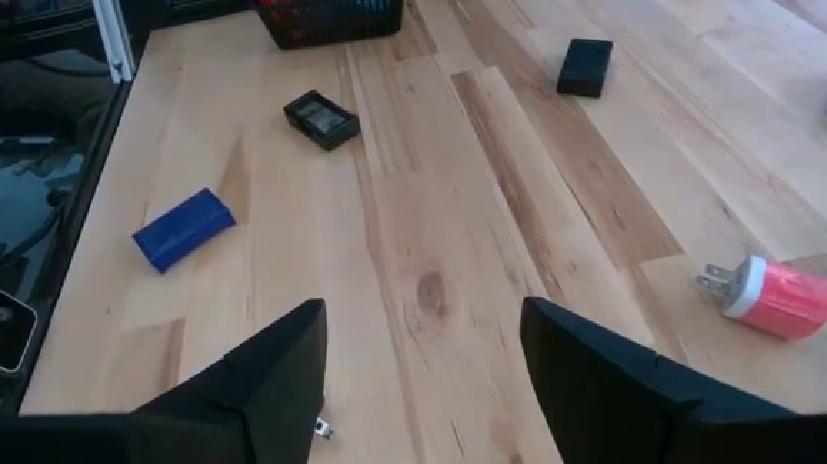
what is distance of the small red-and-white plug-like block to the camera
Report lengths in millimeters. Answer in a sentence. Seen from the camera, the small red-and-white plug-like block lies at a depth of 222 mm.
Is the small red-and-white plug-like block positioned to the left or right of the gripper in this frame? Answer in a sentence. With the gripper as reference, the small red-and-white plug-like block sits to the right.
